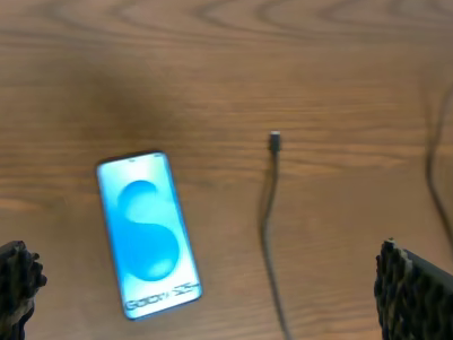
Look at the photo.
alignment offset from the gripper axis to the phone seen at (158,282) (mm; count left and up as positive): [49, -206]
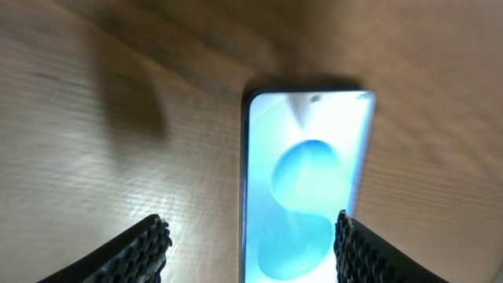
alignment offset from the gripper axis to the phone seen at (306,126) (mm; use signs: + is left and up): [-29, 19]
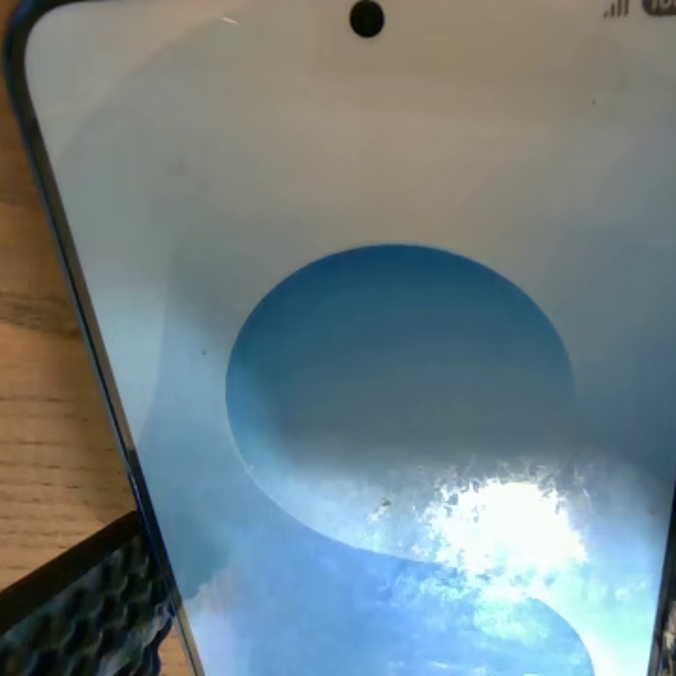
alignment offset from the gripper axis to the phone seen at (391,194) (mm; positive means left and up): [3, 57]
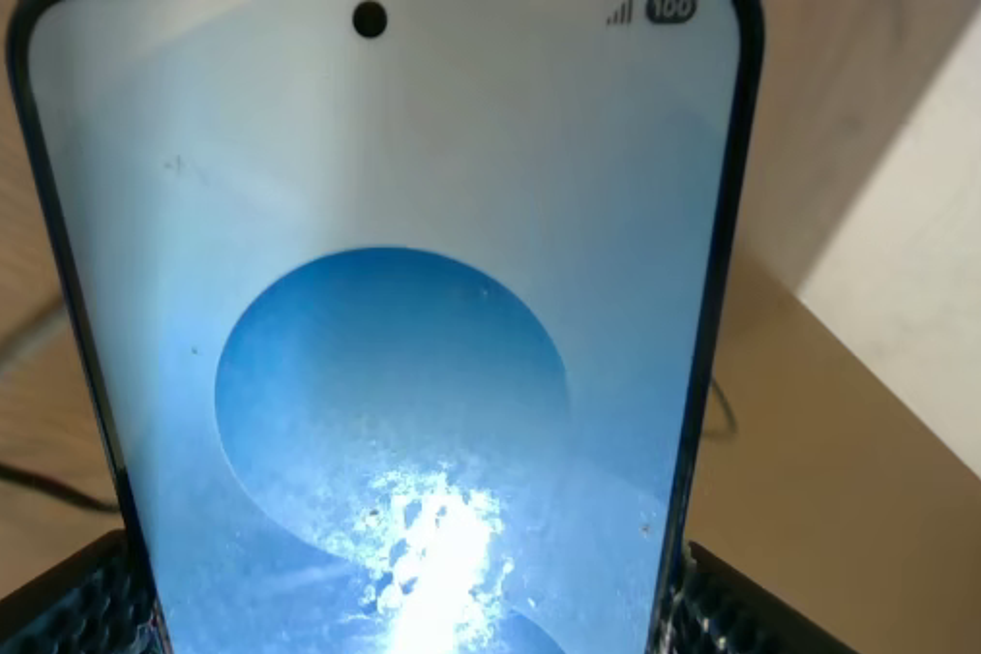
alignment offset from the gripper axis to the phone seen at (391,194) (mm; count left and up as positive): [1, 57]
